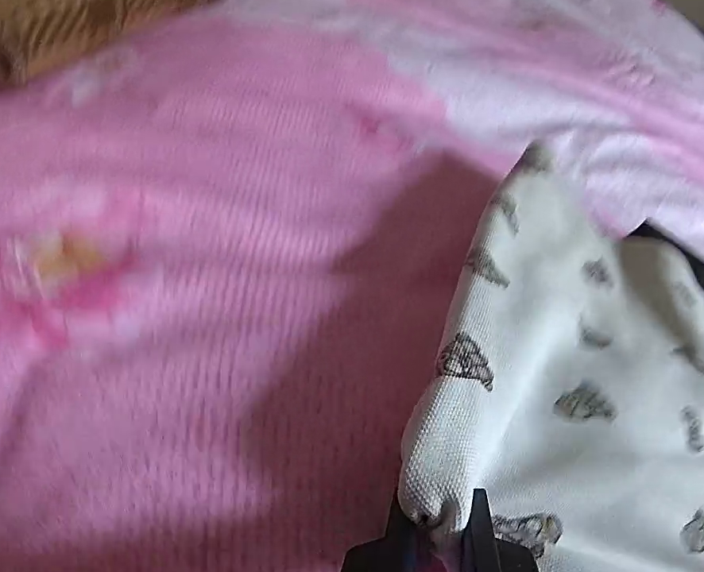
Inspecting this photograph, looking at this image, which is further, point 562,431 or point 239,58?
point 239,58

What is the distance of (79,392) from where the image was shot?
117mm

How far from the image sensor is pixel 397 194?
234mm

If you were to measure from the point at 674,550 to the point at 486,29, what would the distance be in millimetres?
515

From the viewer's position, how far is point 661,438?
0.144 m

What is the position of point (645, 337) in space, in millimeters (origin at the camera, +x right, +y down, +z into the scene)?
(129, 19, 188)

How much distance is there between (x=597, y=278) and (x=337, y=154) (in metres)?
0.141

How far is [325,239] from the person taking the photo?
19.2cm

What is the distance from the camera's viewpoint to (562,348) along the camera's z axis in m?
0.163

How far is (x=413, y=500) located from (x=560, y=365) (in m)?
0.087

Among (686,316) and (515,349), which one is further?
(686,316)

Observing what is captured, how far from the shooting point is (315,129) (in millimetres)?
254

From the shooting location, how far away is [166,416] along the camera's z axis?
119mm

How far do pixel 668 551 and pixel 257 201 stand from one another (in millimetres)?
198

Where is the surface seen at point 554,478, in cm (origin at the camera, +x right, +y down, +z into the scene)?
(5.7, 5.4, 12.2)

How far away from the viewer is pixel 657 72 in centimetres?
51.2

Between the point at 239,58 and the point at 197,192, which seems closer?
the point at 197,192

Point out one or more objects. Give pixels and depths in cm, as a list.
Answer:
- white garment (644, 415): 15.0 cm
